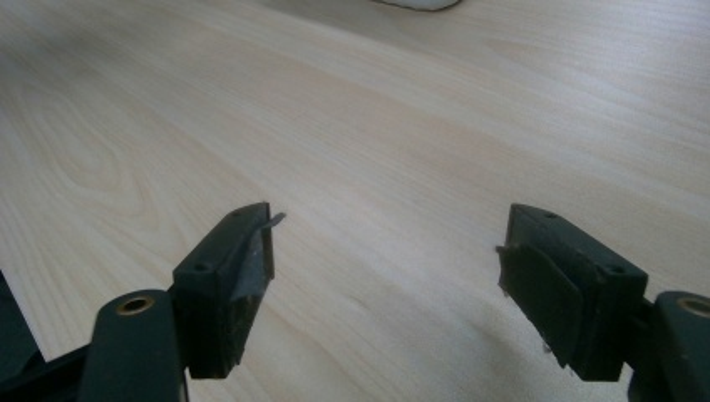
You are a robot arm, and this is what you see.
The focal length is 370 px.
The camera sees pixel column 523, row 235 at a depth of 4 inches.
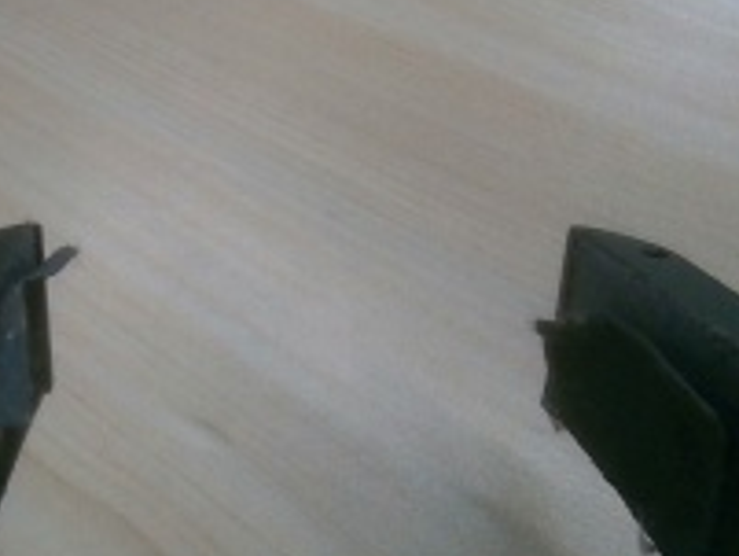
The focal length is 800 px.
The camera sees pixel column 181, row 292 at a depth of 6 inches.
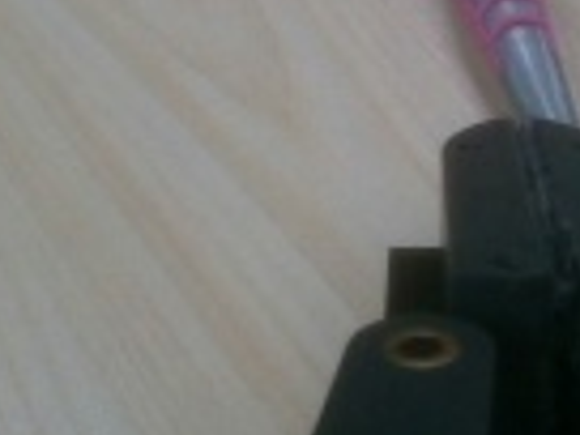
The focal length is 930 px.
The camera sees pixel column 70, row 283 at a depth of 6 inches.
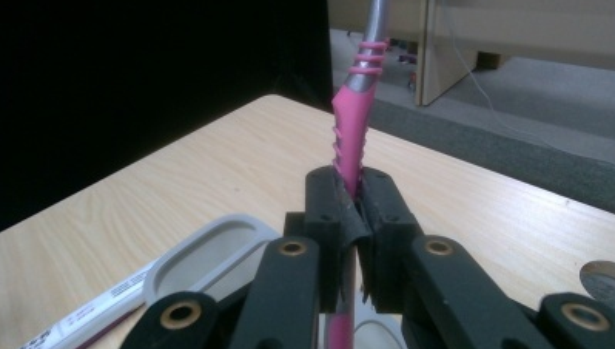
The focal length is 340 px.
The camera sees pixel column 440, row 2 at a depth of 56 inches.
